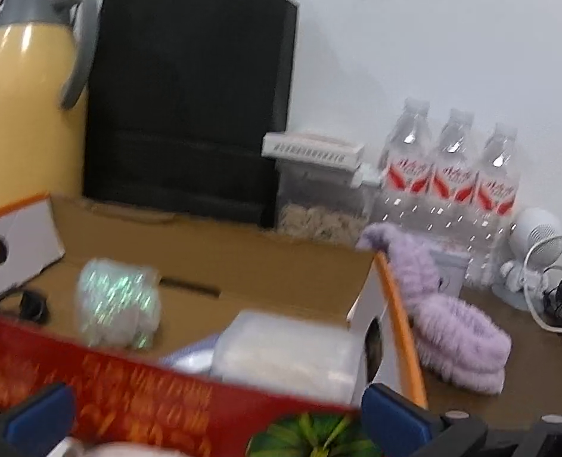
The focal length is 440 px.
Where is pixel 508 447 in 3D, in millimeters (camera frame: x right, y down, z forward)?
(50, 44, 77)

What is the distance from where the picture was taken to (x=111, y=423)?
0.604ft

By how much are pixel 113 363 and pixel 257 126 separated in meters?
0.367

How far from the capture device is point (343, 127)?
59.5cm

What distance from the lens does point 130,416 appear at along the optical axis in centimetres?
18.0

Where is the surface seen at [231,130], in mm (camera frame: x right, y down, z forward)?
(-55, -113, 503)

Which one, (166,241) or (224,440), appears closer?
(224,440)

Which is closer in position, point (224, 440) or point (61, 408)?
point (61, 408)

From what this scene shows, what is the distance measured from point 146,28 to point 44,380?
463 mm

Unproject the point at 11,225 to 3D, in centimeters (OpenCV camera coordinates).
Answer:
(-23.6, -0.8, 34.1)

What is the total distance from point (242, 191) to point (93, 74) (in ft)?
0.849

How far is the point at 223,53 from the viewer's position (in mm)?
487

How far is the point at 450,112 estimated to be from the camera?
1.796 feet

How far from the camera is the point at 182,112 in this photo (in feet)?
1.684

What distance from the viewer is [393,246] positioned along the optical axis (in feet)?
1.334

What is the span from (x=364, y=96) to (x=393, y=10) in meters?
0.133

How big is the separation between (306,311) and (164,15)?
1.281 ft

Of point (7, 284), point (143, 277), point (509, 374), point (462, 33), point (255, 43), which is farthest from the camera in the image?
point (462, 33)

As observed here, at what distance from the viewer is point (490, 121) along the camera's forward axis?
21.92 inches

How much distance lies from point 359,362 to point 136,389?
0.129m

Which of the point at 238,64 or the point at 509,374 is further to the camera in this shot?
the point at 238,64

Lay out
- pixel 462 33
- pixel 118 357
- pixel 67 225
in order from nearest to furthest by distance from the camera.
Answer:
pixel 118 357
pixel 67 225
pixel 462 33

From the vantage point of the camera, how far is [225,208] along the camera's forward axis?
521 mm
